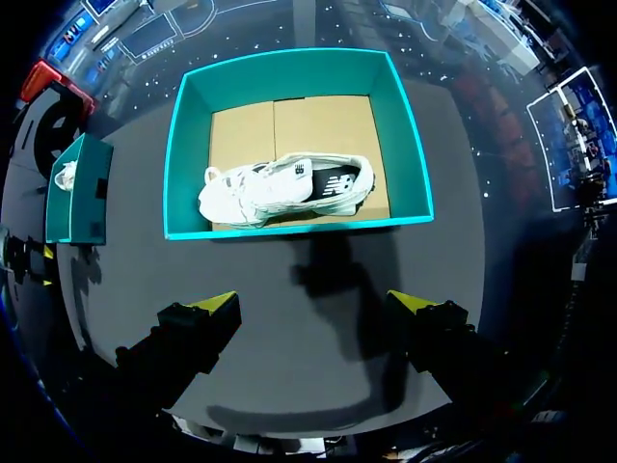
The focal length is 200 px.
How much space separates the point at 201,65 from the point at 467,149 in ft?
2.530

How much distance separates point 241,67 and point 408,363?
70.4cm

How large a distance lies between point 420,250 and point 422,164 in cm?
20.5

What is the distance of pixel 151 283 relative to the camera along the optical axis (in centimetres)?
35.9

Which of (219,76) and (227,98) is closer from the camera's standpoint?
(219,76)

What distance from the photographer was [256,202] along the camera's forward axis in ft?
0.916

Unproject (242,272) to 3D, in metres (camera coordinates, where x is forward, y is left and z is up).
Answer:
(0.367, 0.134, -0.095)

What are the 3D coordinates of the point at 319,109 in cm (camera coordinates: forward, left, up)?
(38.1, -1.4, 23.5)

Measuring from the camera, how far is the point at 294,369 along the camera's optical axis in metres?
0.354

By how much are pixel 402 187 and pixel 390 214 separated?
7.3 centimetres

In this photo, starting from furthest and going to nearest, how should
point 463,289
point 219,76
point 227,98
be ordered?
point 463,289
point 227,98
point 219,76

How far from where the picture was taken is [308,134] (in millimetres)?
378

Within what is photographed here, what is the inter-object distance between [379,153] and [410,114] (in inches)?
5.33

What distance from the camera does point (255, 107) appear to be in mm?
378

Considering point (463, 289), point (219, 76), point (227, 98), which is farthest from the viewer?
point (463, 289)

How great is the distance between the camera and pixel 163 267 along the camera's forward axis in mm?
363

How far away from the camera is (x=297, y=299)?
1.199 ft

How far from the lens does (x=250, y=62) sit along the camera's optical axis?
0.852ft

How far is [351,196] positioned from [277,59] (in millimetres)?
268

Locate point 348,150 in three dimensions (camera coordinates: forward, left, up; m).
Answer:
(0.378, -0.069, 0.139)

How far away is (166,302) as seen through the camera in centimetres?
35.7

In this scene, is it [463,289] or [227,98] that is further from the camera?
[463,289]

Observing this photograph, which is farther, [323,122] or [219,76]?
[323,122]
